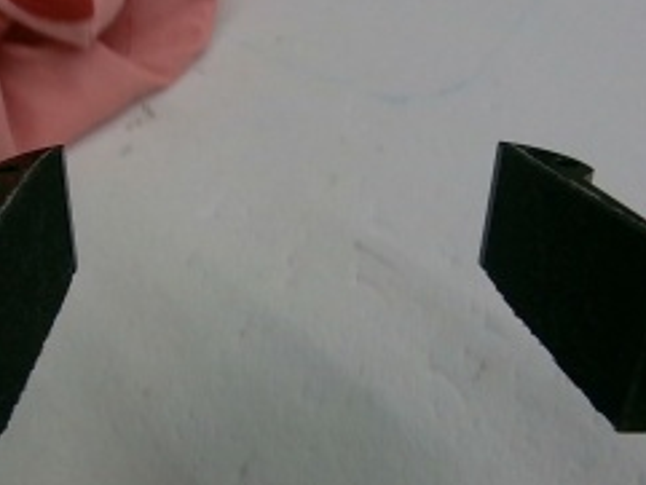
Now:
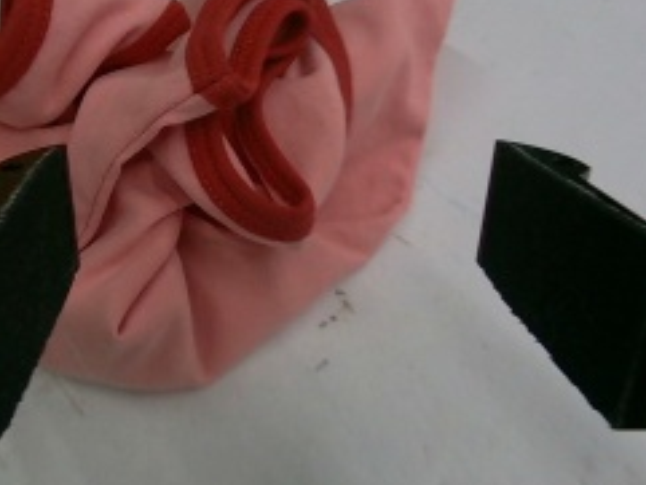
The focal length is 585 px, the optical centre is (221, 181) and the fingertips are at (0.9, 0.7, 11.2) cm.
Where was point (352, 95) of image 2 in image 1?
out of view
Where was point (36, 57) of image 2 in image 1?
out of view
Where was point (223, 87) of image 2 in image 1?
out of view
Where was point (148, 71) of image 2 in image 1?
out of view
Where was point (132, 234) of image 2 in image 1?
out of view
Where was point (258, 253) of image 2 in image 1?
[63, 60]
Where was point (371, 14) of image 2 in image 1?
out of view
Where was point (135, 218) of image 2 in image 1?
out of view
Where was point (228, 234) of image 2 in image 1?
[37, 47]
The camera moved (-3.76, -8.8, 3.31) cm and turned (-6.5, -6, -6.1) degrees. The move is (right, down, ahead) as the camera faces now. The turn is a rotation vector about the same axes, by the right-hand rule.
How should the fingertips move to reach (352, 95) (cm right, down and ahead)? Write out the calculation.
Same point in image 1: out of view, so can't triangulate
Estimated depth ≈ 17.7 cm
Right of the camera = (x − centre x) × depth ÷ focal length = (352 − 221) × 17.7 ÷ 585 = 4.0 cm
Down from the camera = (y − centre y) × depth ÷ focal length = (95 − 181) × 17.7 ÷ 585 = -2.6 cm
Offset = (right, down, depth) − fingertips = (4.0, -2.6, 17.7) − (0.9, 0.7, 11.2) = (3.1, -3.3, 6.5) cm
If I closed now, would that point be between the fingertips? no
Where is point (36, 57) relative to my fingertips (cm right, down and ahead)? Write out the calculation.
Same point in image 1: out of view, so can't triangulate
Estimated depth ≈ 15.4 cm
Right of the camera = (x − centre x) × depth ÷ focal length = (36 − 221) × 15.4 ÷ 585 = -4.9 cm
Down from the camera = (y − centre y) × depth ÷ focal length = (57 − 181) × 15.4 ÷ 585 = -3.3 cm
Offset = (right, down, depth) − fingertips = (-4.9, -3.3, 15.4) − (0.9, 0.7, 11.2) = (-5.8, -4.0, 4.2) cm
If I closed now, would that point be between the fingertips? no
